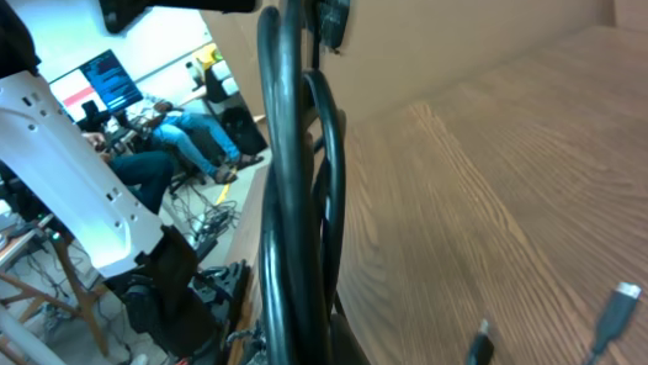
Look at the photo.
Query: Report the point-to-point distance between point (69, 173) and point (630, 250). [mm]
Result: 514 mm
Query: Check which of point (56, 250) and point (553, 64) is farther from the camera.
Result: point (56, 250)
Query: Verify: point (69, 173) has smaller depth from the camera than point (343, 58). True or false?
Result: true
Query: How far into the scene is point (630, 250), counting from the camera, in mm?
Result: 367 mm
Query: I want to know how far point (180, 213) is from the camera. [mm]
Result: 3163 mm
Query: How much distance separates the camera from point (583, 271), in mm?
Result: 369 mm
Query: What is the true 3D distance from point (553, 64) to point (56, 250), in mm?
Result: 2012 mm
